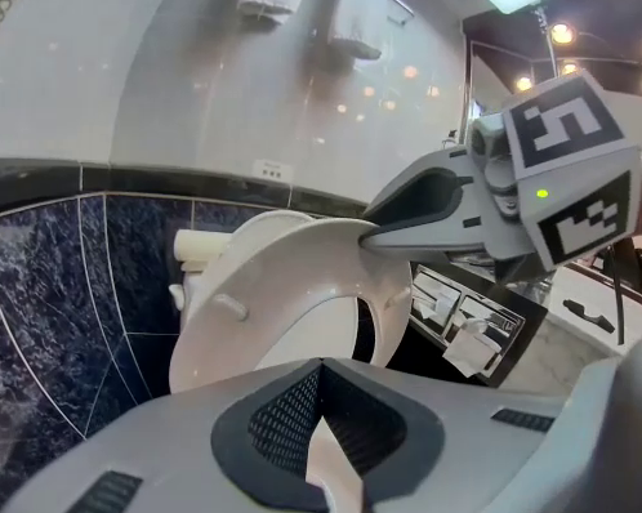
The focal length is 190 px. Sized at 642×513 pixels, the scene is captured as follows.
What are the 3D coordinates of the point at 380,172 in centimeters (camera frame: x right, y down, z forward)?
(19.5, -27.7, 59.6)

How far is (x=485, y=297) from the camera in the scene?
0.364 metres

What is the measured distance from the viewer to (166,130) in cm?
32.7

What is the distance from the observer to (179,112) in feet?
1.065

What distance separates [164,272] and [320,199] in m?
0.469

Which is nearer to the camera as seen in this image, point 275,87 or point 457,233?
point 457,233

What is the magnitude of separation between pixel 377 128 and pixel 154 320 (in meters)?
0.886

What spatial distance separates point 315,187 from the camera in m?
0.526

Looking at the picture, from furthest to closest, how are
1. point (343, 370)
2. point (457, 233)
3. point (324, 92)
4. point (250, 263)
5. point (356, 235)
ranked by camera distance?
point (324, 92) → point (356, 235) → point (250, 263) → point (457, 233) → point (343, 370)

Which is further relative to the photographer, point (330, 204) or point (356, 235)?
point (330, 204)

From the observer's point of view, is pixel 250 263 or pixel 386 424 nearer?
pixel 386 424

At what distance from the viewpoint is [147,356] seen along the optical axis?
1.528 ft

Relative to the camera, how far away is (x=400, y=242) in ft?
0.464

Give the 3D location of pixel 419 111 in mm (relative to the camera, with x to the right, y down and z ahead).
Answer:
(358, -531, 574)

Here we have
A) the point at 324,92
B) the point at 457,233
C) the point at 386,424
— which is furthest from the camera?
the point at 324,92

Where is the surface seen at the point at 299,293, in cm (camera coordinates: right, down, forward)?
(-1.8, 3.2, 16.6)

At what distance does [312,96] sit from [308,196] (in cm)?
27.4

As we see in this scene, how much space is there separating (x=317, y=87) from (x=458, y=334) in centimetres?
73.5

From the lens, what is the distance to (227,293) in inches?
5.37

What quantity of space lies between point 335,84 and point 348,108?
3.08 inches

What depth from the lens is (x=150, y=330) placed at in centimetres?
45.0

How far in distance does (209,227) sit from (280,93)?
1.245 ft

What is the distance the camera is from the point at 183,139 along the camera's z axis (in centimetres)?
35.2
